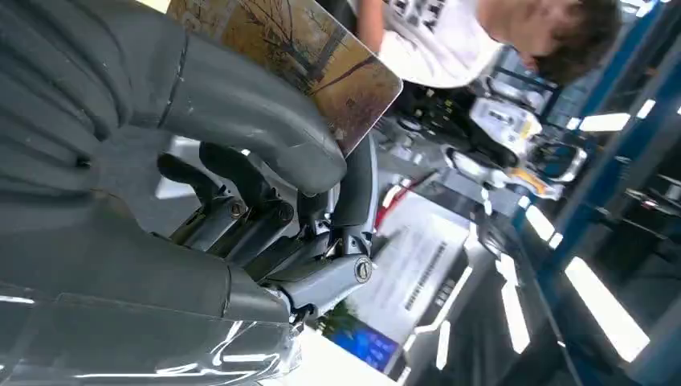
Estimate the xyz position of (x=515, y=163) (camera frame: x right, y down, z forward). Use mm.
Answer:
(949, -174, 1873)

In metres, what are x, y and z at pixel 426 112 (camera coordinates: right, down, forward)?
(0.514, -0.504, 2.093)

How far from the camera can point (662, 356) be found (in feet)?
6.143

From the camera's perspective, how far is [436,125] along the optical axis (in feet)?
6.737

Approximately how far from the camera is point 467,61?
1.050 meters

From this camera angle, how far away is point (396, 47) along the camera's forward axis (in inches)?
40.11

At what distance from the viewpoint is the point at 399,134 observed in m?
2.069

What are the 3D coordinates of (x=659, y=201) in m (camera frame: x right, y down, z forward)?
(1.589, 0.028, 1.713)

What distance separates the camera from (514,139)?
1.827 m

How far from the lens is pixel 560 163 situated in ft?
6.142

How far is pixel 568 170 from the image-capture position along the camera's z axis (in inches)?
72.15

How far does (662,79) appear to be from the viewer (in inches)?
122.29
